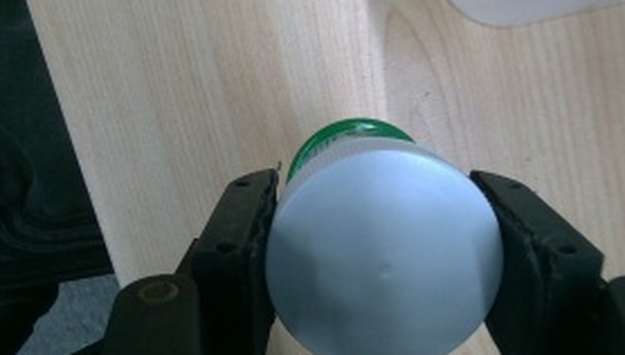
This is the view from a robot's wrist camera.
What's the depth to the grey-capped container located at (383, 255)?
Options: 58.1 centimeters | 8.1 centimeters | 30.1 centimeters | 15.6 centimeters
8.1 centimeters
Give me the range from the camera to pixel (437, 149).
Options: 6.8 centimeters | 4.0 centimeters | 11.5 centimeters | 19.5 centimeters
19.5 centimeters
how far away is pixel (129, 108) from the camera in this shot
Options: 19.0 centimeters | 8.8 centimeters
19.0 centimeters
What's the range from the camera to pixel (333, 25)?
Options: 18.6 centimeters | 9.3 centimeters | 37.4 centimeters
18.6 centimeters
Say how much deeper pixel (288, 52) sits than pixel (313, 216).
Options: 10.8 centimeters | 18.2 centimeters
10.8 centimeters
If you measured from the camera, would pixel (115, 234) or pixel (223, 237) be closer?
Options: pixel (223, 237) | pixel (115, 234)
pixel (223, 237)
